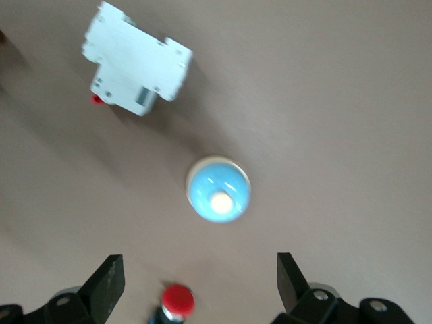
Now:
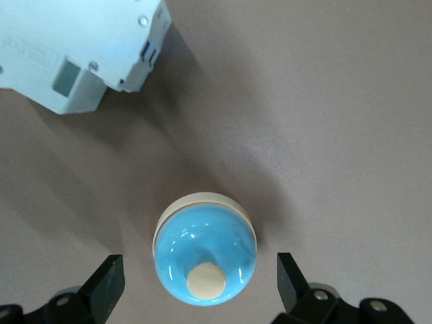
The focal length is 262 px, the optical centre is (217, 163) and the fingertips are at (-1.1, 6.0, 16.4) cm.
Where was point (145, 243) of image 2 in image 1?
[181, 190]
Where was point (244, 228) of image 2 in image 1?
[243, 178]
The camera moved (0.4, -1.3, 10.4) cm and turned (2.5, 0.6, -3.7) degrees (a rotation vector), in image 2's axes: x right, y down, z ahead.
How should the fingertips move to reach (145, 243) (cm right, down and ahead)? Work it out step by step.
In image 1: (181, 190)
Lens distortion: small
With the camera's turn undone = (181, 190) rotated by (-2.5, -0.6, 3.7) degrees = (176, 199)
Shift in y = 199 − 243 = -44 px
Pixels from centre = 199 − 163 = 36 px
Depth = (focal length × move down − pixels from centre × move ahead) ÷ shift = (262 × (-1.3) − 36 × 10.4) ÷ (-44) = (-340.6 − 374.4) ÷ (-44) = -715 ÷ (-44) = 16.2 cm
Right of the camera = (x − centre x) × depth ÷ focal length = (145 − 217) × 16.2 ÷ 262 = -4.5 cm
Down from the camera = (y − centre y) × depth ÷ focal length = (243 − 163) × 16.2 ÷ 262 = 4.9 cm
From the fingertips = (right, down, depth) − fingertips = (-4.5, 4.9, 16.2) − (-1.1, 6.0, 16.4) = (-3.4, -1.1, -0.2) cm
Between the fingers? maybe
